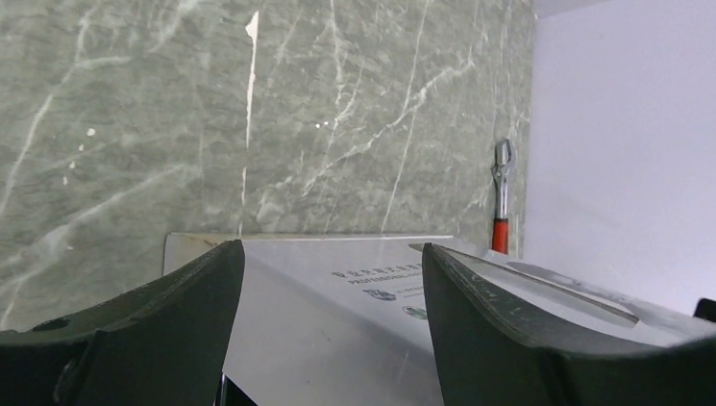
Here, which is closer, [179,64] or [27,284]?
[27,284]

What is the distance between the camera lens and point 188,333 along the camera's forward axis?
9.9 cm

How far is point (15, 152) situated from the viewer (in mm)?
196

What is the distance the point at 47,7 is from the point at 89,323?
208 millimetres

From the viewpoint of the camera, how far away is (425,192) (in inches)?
19.15

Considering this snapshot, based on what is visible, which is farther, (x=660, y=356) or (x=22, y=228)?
(x=22, y=228)

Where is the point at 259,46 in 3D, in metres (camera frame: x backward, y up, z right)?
(-0.304, 0.115, -0.072)

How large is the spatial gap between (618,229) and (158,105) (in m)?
0.720

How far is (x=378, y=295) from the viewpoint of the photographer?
0.181m

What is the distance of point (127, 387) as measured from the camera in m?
0.071

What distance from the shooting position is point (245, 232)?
29.9 cm

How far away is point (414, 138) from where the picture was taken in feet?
1.530

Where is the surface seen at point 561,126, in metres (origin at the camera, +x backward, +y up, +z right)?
(-0.766, 0.140, 0.374)

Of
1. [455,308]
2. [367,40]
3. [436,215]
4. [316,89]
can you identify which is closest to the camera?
[455,308]

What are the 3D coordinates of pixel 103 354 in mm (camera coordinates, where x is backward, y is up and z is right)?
(-64, -24, -40)

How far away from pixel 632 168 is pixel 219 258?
0.757 m

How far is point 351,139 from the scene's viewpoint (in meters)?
0.384

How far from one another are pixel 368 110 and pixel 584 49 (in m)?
0.563

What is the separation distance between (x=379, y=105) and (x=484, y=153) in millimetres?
258

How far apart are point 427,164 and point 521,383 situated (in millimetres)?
435

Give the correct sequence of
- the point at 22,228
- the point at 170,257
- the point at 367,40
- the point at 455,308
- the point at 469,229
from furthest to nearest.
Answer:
the point at 469,229 > the point at 367,40 > the point at 170,257 > the point at 22,228 > the point at 455,308

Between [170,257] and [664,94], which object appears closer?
[170,257]

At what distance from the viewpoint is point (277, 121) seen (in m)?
0.318
